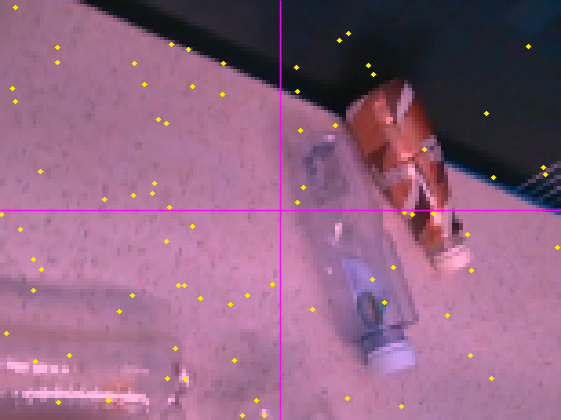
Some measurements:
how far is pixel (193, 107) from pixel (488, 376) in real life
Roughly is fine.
33 cm
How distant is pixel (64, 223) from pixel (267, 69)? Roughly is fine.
24 cm
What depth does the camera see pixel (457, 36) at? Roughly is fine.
52 cm
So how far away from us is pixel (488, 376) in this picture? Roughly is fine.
53 cm
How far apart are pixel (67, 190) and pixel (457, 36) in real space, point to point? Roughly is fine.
33 cm
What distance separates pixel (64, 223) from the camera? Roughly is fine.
39 cm
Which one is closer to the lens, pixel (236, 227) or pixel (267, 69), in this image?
pixel (236, 227)
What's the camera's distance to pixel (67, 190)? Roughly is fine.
40 cm
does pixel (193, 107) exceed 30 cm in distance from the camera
yes
